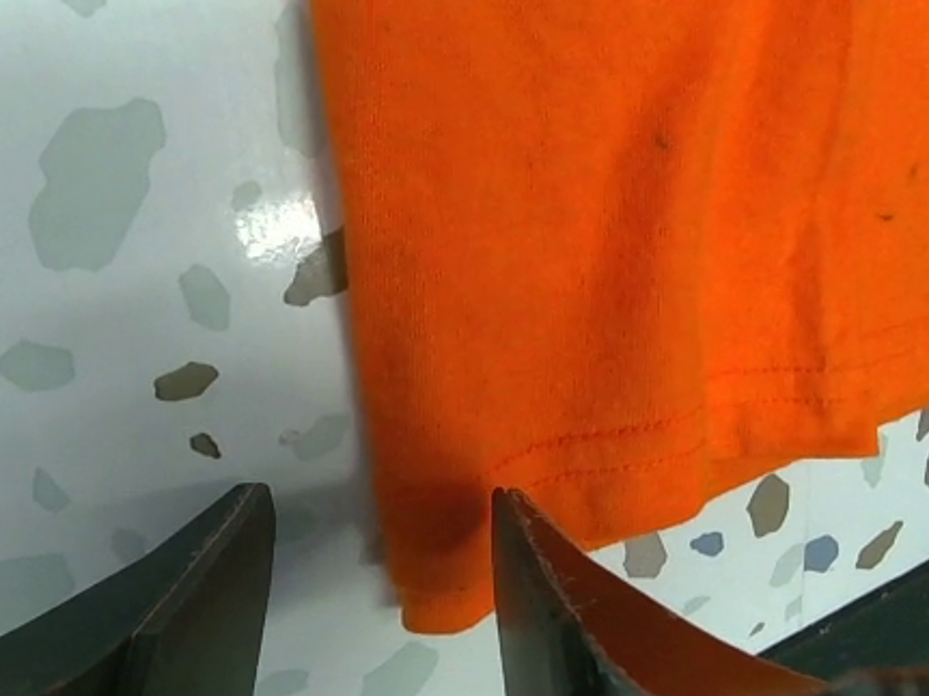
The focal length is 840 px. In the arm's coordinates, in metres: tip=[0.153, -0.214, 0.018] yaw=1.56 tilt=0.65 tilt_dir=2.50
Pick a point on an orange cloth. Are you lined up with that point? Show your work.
Orange cloth: at (710, 123)
Spot straight below the gripper: (354, 472)
Error right in the image ≈ 0.069 m
Error up in the image ≈ 0.063 m
Image right, in the arm's axes = (cos(yaw), sin(yaw)) = (cos(1.56), sin(1.56)) = (0.011, 1.000)
Image up, in the arm's axes = (-sin(yaw), cos(yaw)) = (-1.000, 0.011)
Move = error right · image right + error up · image up = 0.069 · (0.011, 1.000) + 0.063 · (-1.000, 0.011) = (-0.062, 0.070) m
Goal = tip + move = (0.153, -0.214) + (-0.062, 0.070) = (0.091, -0.144) m
Distance to move = √((-0.062)² + 0.070²) = 0.094 m
Lined up (within 0.02 m)? 0.094 ≥ 0.02, so no
